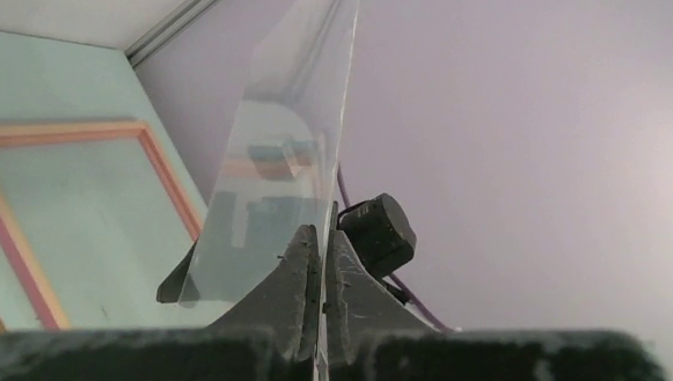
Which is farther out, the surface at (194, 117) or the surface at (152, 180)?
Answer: surface at (194, 117)
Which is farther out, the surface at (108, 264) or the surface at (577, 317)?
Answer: surface at (577, 317)
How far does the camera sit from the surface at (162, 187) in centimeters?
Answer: 86
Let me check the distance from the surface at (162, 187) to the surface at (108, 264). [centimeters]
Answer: 21
